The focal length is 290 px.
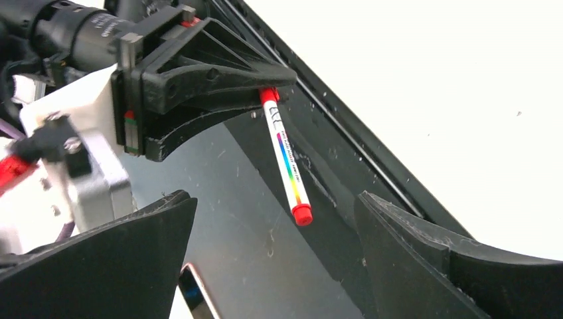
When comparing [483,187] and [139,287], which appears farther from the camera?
[483,187]

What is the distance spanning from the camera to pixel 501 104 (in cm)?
23.7

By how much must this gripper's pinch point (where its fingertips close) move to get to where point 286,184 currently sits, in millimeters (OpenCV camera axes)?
(7, -4, 11)

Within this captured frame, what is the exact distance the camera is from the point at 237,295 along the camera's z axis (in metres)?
0.483

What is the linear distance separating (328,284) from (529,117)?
272mm

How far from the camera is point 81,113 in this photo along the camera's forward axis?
5.19 inches

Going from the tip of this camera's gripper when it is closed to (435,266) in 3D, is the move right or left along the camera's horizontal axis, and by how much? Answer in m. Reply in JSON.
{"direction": "right", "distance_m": 0.042}

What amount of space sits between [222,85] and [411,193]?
8.57 inches

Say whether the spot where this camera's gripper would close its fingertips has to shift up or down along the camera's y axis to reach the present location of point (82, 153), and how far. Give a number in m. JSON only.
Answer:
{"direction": "up", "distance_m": 0.021}

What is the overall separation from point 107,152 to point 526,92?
11.61 inches

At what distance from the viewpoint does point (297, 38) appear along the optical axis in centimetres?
35.9

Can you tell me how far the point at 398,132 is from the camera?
0.961 ft

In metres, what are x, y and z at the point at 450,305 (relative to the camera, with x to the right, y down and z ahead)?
(0.039, 0.034, 0.066)

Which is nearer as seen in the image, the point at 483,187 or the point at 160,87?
the point at 160,87

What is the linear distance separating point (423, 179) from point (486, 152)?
5.8 centimetres

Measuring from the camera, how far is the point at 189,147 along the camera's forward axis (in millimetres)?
530

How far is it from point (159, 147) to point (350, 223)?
9.46 inches

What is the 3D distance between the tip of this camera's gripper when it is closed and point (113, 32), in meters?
0.133

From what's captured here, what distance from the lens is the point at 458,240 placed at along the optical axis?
81 mm

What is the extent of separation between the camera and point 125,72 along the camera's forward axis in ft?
0.481

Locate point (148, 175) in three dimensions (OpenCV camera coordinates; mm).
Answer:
(-293, 36, 642)

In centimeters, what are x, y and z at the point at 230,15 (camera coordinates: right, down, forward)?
(-7.4, -21.6, 43.1)

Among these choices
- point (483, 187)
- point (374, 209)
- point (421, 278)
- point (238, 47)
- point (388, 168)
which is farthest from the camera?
point (388, 168)

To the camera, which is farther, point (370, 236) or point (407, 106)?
point (407, 106)

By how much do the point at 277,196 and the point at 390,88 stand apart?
0.665 ft

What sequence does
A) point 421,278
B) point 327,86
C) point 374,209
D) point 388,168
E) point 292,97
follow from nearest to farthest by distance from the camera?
point 421,278, point 374,209, point 388,168, point 327,86, point 292,97

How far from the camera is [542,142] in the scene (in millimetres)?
223
